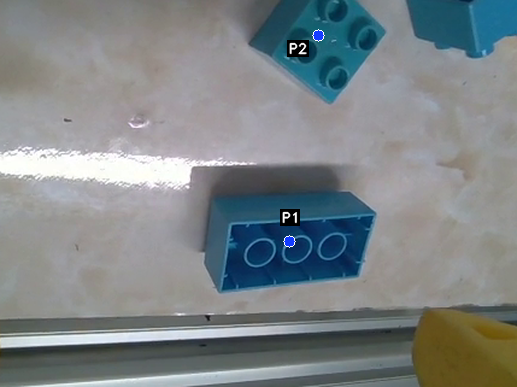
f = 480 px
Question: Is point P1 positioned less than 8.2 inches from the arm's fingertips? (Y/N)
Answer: Y

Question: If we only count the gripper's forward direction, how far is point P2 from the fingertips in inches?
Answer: ~3.5 inches

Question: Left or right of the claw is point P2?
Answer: right

